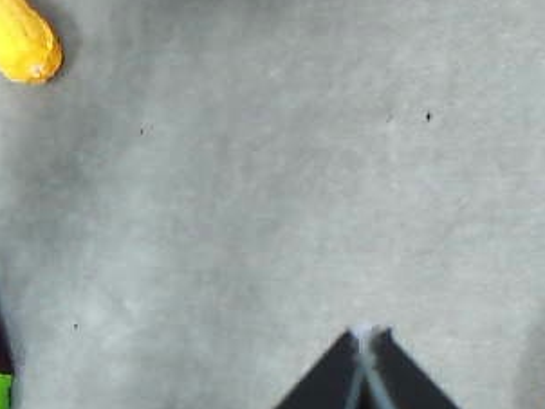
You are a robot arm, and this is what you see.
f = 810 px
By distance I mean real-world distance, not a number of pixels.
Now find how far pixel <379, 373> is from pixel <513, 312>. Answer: 29.7 centimeters
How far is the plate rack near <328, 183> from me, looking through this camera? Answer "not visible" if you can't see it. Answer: not visible
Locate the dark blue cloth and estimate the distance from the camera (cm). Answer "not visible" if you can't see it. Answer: not visible
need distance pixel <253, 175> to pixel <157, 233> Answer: 7.9 centimeters
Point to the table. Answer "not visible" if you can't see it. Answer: <361, 213>
